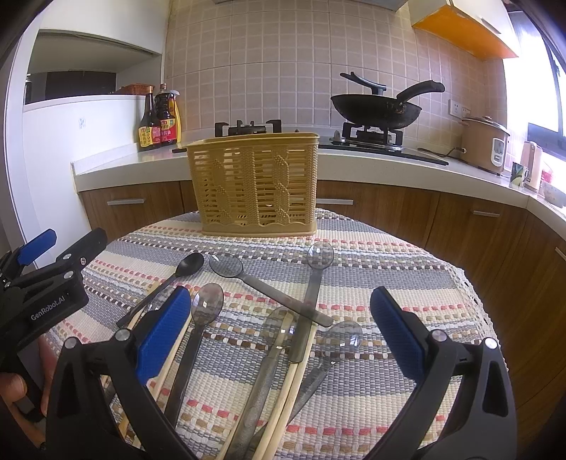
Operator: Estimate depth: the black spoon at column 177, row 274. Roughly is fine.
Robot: around 24 centimetres
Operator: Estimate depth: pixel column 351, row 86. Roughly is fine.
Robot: around 79 centimetres
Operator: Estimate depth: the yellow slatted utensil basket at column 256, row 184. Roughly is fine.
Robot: around 29 centimetres
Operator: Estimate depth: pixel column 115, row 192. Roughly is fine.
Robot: around 44 centimetres
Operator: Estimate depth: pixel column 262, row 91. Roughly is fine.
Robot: around 82 centimetres
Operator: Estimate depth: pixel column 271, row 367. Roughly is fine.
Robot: around 15 centimetres
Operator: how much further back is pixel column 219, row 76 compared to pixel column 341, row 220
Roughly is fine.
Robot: around 42 centimetres
